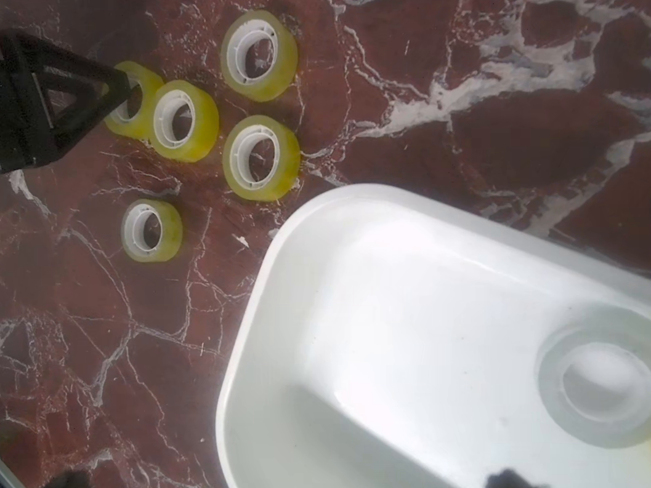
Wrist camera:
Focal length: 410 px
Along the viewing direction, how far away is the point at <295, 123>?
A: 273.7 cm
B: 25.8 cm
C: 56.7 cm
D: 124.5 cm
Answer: B
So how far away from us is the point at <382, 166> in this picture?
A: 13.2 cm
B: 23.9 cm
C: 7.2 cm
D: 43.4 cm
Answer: B
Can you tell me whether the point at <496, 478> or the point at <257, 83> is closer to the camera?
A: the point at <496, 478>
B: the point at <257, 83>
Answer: A
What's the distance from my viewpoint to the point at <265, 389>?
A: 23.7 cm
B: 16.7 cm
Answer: A
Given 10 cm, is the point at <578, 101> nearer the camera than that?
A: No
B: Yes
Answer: A
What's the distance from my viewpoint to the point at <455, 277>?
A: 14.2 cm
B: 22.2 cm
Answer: B
